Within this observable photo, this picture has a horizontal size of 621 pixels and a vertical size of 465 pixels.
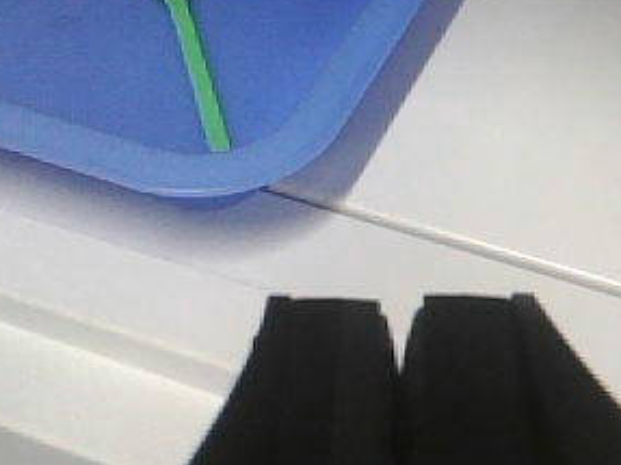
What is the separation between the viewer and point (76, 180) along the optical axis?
0.291 metres

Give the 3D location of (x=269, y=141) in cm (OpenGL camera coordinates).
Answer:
(-1.0, 2.2, -26.0)

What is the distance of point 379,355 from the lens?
0.363 feet

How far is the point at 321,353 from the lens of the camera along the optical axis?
111mm

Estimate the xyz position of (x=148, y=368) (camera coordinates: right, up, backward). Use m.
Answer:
(-0.037, -0.031, -0.257)

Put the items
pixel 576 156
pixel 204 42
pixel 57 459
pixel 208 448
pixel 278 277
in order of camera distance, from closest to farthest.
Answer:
pixel 208 448 < pixel 57 459 < pixel 278 277 < pixel 576 156 < pixel 204 42

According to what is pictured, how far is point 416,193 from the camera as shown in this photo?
0.291 m

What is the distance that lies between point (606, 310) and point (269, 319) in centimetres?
16.2

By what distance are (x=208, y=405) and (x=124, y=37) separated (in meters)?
0.134

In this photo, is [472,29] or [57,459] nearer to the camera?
[57,459]

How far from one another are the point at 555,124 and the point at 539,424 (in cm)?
22.4

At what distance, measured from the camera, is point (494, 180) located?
294 millimetres

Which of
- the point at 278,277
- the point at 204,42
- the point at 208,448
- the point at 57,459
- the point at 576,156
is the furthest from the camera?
the point at 204,42

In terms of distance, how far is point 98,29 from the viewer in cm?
33.8

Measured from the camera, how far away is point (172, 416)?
9.81 inches

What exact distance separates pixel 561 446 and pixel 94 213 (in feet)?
0.687

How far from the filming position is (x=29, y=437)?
248 millimetres

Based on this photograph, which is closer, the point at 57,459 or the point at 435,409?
the point at 435,409

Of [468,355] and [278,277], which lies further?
[278,277]

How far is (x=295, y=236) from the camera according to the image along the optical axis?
0.279m

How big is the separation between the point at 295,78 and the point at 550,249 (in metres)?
0.095

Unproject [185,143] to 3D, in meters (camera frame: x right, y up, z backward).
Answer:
(-0.035, 0.025, -0.300)
